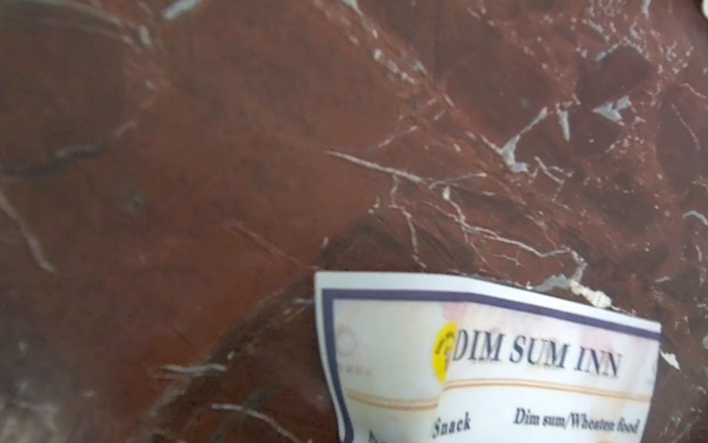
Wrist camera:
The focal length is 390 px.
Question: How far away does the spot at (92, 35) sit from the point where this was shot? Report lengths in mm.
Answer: 78 mm

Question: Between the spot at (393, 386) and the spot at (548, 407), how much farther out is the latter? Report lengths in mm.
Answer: 24 mm

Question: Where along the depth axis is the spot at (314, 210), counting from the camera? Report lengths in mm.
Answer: 92 mm

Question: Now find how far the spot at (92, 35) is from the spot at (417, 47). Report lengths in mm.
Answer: 66 mm

